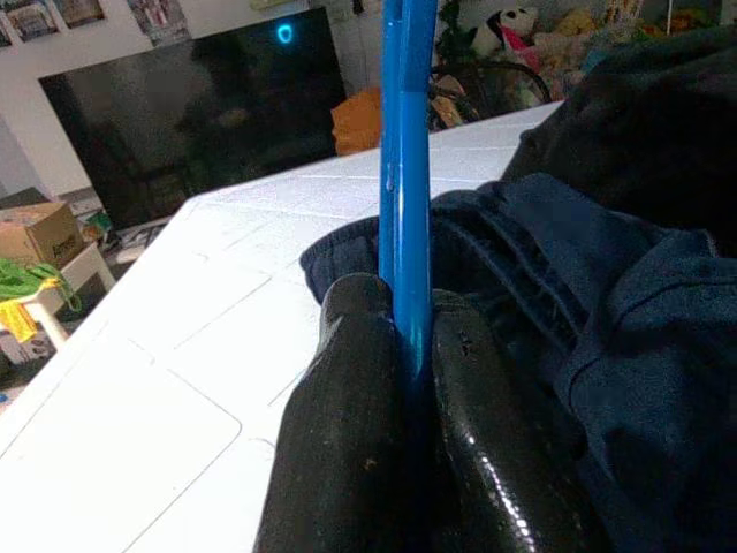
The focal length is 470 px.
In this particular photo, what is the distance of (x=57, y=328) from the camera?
1.510m

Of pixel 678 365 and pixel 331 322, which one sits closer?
pixel 331 322

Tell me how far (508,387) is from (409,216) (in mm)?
37

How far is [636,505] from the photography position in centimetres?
11.4

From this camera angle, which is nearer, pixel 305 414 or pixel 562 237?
pixel 305 414

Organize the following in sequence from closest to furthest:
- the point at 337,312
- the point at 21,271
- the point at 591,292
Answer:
the point at 337,312 < the point at 591,292 < the point at 21,271

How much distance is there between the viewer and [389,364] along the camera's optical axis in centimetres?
6.7

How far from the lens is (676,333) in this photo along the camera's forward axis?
12.5 cm

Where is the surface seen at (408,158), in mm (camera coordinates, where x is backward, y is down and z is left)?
(-91, -23, -7)

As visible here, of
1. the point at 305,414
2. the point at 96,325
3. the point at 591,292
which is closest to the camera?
the point at 305,414

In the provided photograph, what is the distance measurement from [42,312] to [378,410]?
5.752ft

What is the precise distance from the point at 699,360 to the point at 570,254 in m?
0.060

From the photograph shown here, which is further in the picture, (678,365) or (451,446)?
(678,365)

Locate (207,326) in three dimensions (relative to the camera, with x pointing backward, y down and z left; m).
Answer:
(-0.351, 0.037, 0.124)

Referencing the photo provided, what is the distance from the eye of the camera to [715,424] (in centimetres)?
11.0

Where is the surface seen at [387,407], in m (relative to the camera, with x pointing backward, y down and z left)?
(-0.062, 0.017, -0.002)

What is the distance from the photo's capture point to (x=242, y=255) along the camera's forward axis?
19.09 inches

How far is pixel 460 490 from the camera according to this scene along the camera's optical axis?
60 mm

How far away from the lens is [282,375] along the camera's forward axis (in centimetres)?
27.0

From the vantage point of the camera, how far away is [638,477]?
115 mm

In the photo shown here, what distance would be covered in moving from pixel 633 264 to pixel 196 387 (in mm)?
240

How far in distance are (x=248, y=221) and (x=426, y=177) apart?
525 millimetres
